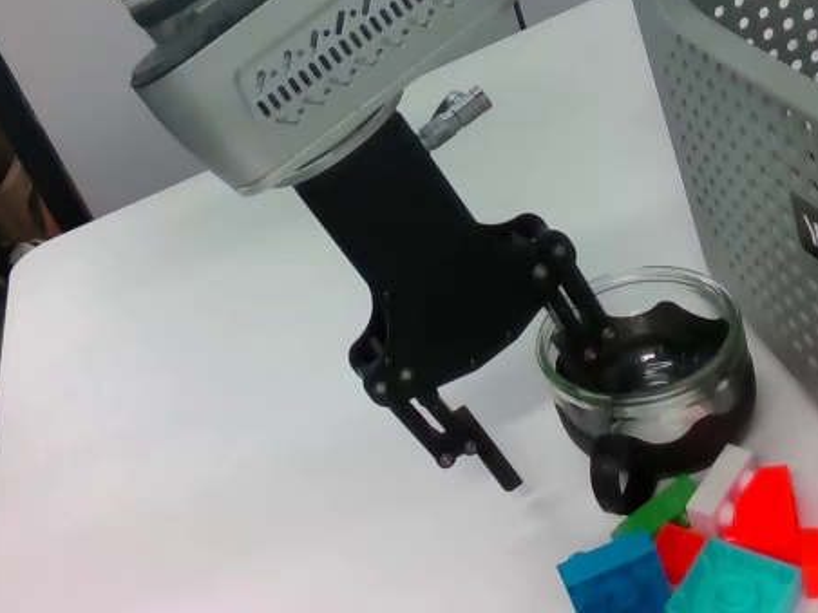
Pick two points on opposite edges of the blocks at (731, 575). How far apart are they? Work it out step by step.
Real span ≈ 3.4 cm
Opposite edges: (686, 575), (798, 575)
Apparent span = 798 - 686 = 112 px
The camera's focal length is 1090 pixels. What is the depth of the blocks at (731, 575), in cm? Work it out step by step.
Depth = focal length * real span / apparent span = 1090 * 3.4 / 112 = 33.1 cm
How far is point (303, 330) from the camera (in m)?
0.57
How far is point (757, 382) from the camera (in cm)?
43.0
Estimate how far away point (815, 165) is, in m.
0.31
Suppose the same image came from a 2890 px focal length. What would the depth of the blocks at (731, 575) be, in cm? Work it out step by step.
Depth = focal length * real span / apparent span = 2890 * 3.4 / 112 = 87.7 cm
